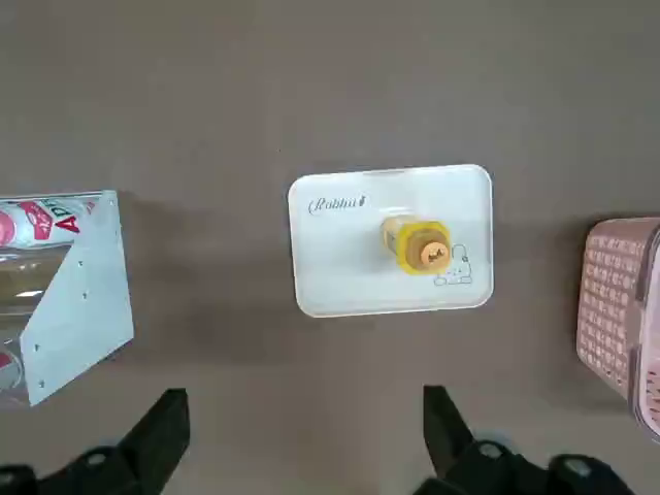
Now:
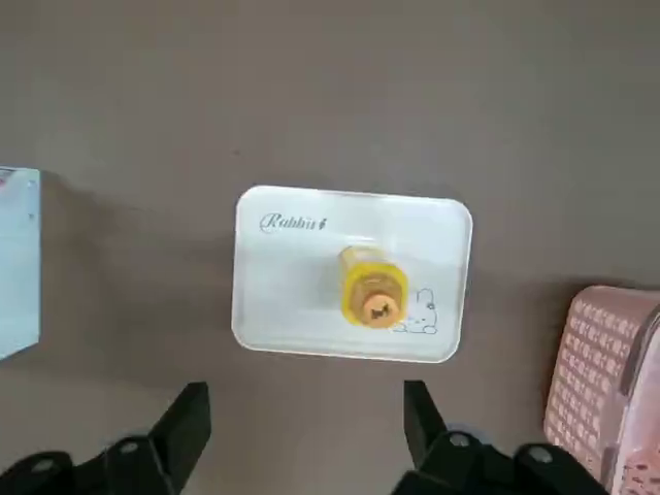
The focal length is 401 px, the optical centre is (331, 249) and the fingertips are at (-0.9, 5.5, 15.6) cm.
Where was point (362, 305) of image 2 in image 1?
[419, 255]
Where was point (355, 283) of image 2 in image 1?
[408, 239]
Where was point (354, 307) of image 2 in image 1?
[410, 260]
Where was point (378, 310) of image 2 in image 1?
[434, 255]
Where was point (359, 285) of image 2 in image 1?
[412, 239]
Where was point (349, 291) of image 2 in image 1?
[403, 247]
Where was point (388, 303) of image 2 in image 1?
[440, 248]
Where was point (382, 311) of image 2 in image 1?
[436, 255]
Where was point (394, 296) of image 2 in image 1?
[443, 242]
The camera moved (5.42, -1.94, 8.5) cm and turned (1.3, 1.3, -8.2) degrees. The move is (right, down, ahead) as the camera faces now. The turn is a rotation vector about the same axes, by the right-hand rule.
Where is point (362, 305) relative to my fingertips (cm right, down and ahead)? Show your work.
Match in image 1: (419, 255)
Lens distortion: small
Without the rotation = (419, 255) rotated by (-1.3, -1.3, 8.2) degrees = (407, 276)
Shift in x = 407 - 362 = 45 px
Pixels from centre = 407 - 331 = 76 px
Depth = (focal length * move right - pixels from centre * move ahead) / shift = (401 * 5.42 - 76 * 8.5) / 45 = (2173.42 - 646) / 45 = 1527.42 / 45 = 33.9 cm
Right of the camera = (x - centre x) * depth / focal length = (362 - 331) * 33.9 / 401 = 2.6 cm
Down from the camera = (y - centre y) * depth / focal length = (305 - 249) * 33.9 / 401 = 4.7 cm
Offset = (right, down, depth) - fingertips = (2.6, 4.7, 33.9) - (-0.9, 5.5, 15.6) = (3.5, -0.8, 18.3) cm
If I closed now, would that point be between the fingertips? no
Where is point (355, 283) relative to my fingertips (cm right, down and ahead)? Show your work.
Match in image 1: (408, 239)
Lens distortion: small
Without the rotation = (408, 239) rotated by (-1.3, -1.3, 8.2) degrees = (399, 258)
Shift in x = 399 - 355 = 44 px
Pixels from centre = 399 - 331 = 68 px
Depth = (focal length * move right - pixels from centre * move ahead) / shift = (401 * 5.42 - 68 * 8.5) / 44 = (2173.42 - 578) / 44 = 1595.42 / 44 = 36.3 cm
Right of the camera = (x - centre x) * depth / focal length = (355 - 331) * 36.3 / 401 = 2.2 cm
Down from the camera = (y - centre y) * depth / focal length = (283 - 249) * 36.3 / 401 = 3.1 cm
Offset = (right, down, depth) - fingertips = (2.2, 3.1, 36.3) - (-0.9, 5.5, 15.6) = (3.1, -2.4, 20.7) cm
If I closed now, would that point be between the fingertips? no
